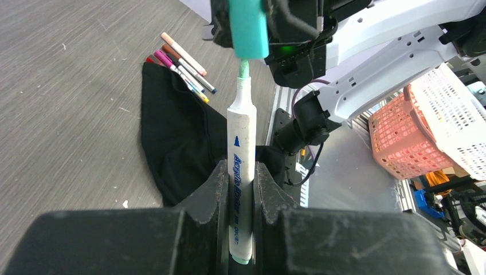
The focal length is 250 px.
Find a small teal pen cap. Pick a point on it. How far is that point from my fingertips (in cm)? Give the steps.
Where the fingertips would meet: pixel (238, 168), depth ≈ 14.9 cm
Small teal pen cap: pixel (247, 14), depth ≈ 7.8 cm
Ahead = object depth - fingertip depth = 7.8 - 14.9 = -7.1 cm
Right of the fingertips ≈ 0.4 cm
Down from the fingertips ≈ -5.8 cm
Total distance = √(ahead² + right² + down²) = √((-7.1)² + 0.4² + (-5.8)²) = 9.2 cm
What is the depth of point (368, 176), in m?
0.72
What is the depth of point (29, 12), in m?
0.38
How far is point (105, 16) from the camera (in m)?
0.46
